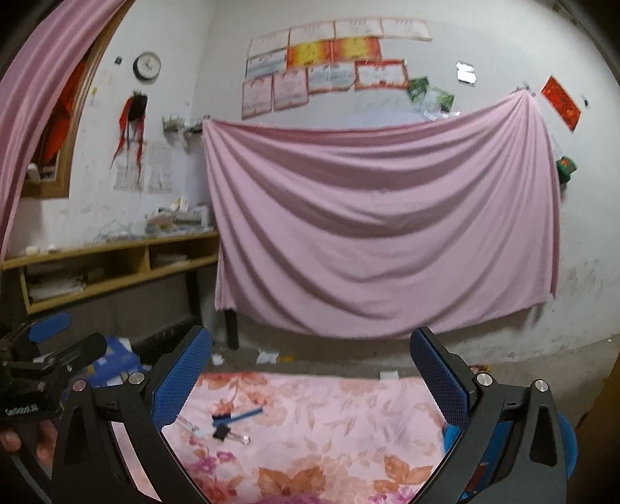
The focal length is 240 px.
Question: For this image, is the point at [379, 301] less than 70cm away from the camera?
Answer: nope

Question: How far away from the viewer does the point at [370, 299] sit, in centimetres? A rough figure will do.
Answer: ~100cm

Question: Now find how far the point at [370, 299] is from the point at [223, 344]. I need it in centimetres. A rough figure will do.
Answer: ~96cm

